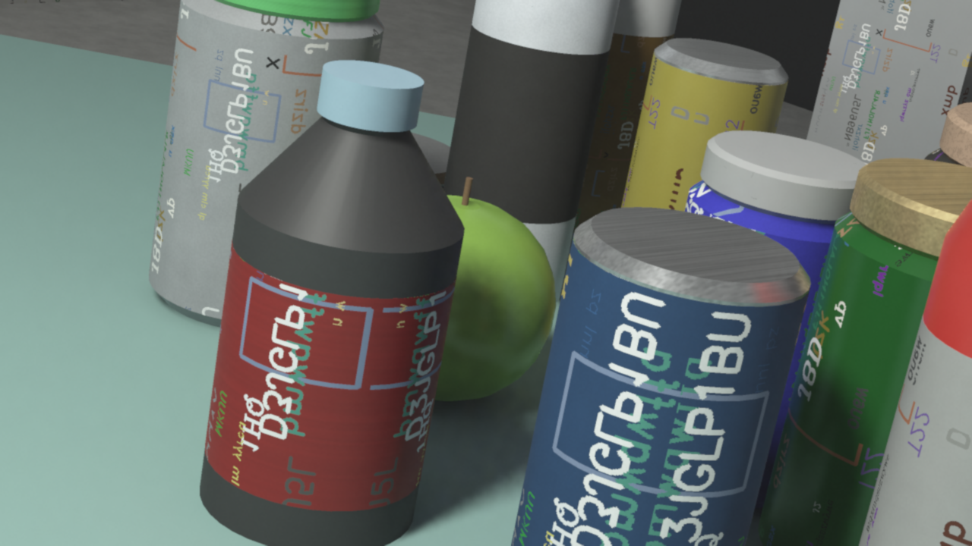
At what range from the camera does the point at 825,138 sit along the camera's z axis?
27.04 inches

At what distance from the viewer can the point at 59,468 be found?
547 mm

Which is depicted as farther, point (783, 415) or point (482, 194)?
point (482, 194)

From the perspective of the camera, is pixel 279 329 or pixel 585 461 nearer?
pixel 585 461

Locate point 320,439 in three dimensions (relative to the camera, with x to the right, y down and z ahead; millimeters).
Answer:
(-49, 49, 511)

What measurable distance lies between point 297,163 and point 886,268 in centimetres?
17.7

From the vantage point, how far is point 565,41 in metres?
0.712

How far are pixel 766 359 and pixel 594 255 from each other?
5.3cm

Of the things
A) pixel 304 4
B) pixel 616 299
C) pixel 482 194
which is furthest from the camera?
pixel 482 194

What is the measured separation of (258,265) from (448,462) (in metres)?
0.130

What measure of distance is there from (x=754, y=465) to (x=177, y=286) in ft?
0.924

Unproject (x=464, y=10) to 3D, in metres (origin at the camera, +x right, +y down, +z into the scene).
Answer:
(-0.058, -0.707, 4.653)

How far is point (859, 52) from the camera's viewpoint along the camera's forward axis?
0.672m

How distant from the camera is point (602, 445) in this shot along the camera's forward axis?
0.463 meters

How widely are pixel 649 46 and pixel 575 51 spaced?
0.078m

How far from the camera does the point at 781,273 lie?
462 millimetres

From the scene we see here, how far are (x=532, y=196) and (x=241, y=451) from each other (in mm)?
249

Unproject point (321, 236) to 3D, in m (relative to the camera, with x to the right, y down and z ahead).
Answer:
(-0.047, -0.010, 0.492)

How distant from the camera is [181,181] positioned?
2.170ft

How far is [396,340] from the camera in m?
0.506

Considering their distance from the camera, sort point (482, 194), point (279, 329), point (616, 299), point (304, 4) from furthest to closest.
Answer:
point (482, 194) > point (304, 4) > point (279, 329) > point (616, 299)

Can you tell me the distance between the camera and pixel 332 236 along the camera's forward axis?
19.35 inches
